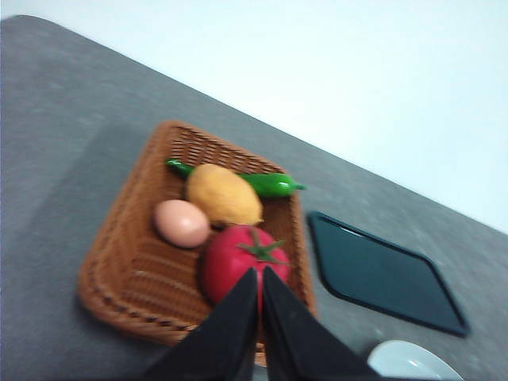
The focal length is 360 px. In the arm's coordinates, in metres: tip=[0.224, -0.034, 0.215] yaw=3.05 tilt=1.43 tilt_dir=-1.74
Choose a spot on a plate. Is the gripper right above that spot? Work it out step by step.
Plate: at (395, 357)
Going straight down, the gripper lands: below the image
Offset right in the image ~ 0.268 m
Offset up in the image ~ 0.177 m
Image right, in the arm's axes = (cos(yaw), sin(yaw)) = (cos(3.05), sin(3.05)) = (-0.996, 0.091)
Image up, in the arm's axes = (-sin(yaw), cos(yaw)) = (-0.091, -0.996)
Move = offset right * image right + offset up * image up = 0.268 * (-0.996, 0.091) + 0.177 * (-0.091, -0.996) = (-0.283, -0.152) m
Goal = tip + move = (0.224, -0.034) + (-0.283, -0.152) = (-0.059, -0.186) m
Length of the move = sqrt((-0.283)**2 + (-0.152)**2) = 0.321 m
Lined up (within 0.02 m)? 0.321 >= 0.02, so no
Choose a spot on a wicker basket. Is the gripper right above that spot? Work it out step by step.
Wicker basket: at (138, 282)
Going straight down, the gripper lands: below the image
Offset right in the image ~ -0.033 m
Offset up in the image ~ 0.150 m
Image right, in the arm's axes = (cos(yaw), sin(yaw)) = (cos(3.05), sin(3.05)) = (-0.996, 0.091)
Image up, in the arm's axes = (-sin(yaw), cos(yaw)) = (-0.091, -0.996)
Move = offset right * image right + offset up * image up = -0.033 * (-0.996, 0.091) + 0.150 * (-0.091, -0.996) = (0.019, -0.152) m
Goal = tip + move = (0.224, -0.034) + (0.019, -0.152) = (0.243, -0.186) m
Length of the move = sqrt(0.019**2 + (-0.152)**2) = 0.153 m
Lined up (within 0.02 m)? 0.153 >= 0.02, so no
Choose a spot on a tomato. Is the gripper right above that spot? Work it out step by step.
Tomato: at (240, 248)
Going straight down, the gripper lands: below the image
Offset right in the image ~ 0.036 m
Offset up in the image ~ 0.160 m
Image right, in the arm's axes = (cos(yaw), sin(yaw)) = (cos(3.05), sin(3.05)) = (-0.996, 0.091)
Image up, in the arm's axes = (-sin(yaw), cos(yaw)) = (-0.091, -0.996)
Move = offset right * image right + offset up * image up = 0.036 * (-0.996, 0.091) + 0.160 * (-0.091, -0.996) = (-0.050, -0.156) m
Goal = tip + move = (0.224, -0.034) + (-0.050, -0.156) = (0.174, -0.190) m
Length of the move = sqrt((-0.050)**2 + (-0.156)**2) = 0.164 m
Lined up (within 0.02 m)? 0.164 >= 0.02, so no
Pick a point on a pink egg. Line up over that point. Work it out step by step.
Pink egg: at (180, 221)
Going straight down, the gripper lands: below the image
Offset right in the image ~ -0.019 m
Offset up in the image ~ 0.202 m
Image right, in the arm's axes = (cos(yaw), sin(yaw)) = (cos(3.05), sin(3.05)) = (-0.996, 0.091)
Image up, in the arm's axes = (-sin(yaw), cos(yaw)) = (-0.091, -0.996)
Move = offset right * image right + offset up * image up = -0.019 * (-0.996, 0.091) + 0.202 * (-0.091, -0.996) = (0.001, -0.203) m
Goal = tip + move = (0.224, -0.034) + (0.001, -0.203) = (0.225, -0.237) m
Length of the move = sqrt(0.001**2 + (-0.203)**2) = 0.203 m
Lined up before moving (within 0.02 m)? 0.203 >= 0.02, so no
